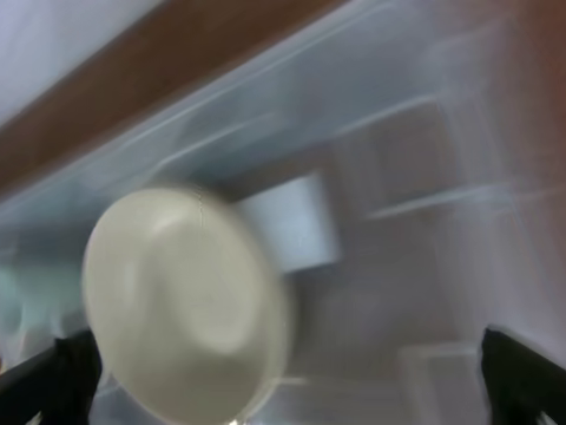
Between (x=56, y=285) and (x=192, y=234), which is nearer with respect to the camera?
(x=192, y=234)

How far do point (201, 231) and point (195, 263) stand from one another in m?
0.034

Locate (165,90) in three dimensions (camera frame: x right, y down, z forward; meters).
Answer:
(-0.118, -0.123, 0.383)

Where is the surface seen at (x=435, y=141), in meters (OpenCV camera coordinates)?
(0.108, -0.050, 0.270)

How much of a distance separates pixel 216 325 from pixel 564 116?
316 millimetres

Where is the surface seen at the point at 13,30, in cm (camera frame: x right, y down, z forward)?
(-25.7, -17.4, 35.9)

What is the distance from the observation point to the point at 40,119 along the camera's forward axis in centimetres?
49.3

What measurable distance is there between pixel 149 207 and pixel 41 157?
0.873ft

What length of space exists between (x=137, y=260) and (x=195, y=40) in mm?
219

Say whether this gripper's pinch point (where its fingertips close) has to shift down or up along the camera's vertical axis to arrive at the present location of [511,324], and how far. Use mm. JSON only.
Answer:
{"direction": "down", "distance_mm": 41}

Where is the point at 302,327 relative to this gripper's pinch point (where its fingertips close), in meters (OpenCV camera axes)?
(0.018, 0.066, 0.240)

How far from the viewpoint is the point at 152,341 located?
0.378 meters

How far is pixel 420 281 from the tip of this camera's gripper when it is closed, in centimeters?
21.6

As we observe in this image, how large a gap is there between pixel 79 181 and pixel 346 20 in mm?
360

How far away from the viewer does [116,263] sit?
0.368 metres

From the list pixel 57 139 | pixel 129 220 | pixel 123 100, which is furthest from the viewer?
pixel 57 139

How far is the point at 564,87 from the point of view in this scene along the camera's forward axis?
0.232m

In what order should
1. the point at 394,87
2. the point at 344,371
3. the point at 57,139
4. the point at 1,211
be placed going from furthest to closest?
1. the point at 1,211
2. the point at 57,139
3. the point at 344,371
4. the point at 394,87

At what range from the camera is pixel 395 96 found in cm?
27.9

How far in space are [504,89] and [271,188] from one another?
0.186 meters

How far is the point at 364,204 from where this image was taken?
29.6 centimetres

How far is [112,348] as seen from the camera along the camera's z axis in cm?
37.6

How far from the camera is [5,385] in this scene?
6.9cm

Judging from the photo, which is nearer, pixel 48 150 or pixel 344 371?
pixel 344 371

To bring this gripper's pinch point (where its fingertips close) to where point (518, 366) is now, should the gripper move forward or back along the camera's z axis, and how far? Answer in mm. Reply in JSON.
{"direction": "back", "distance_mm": 19}

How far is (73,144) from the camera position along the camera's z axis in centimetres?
46.4

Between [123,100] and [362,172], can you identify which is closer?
[362,172]
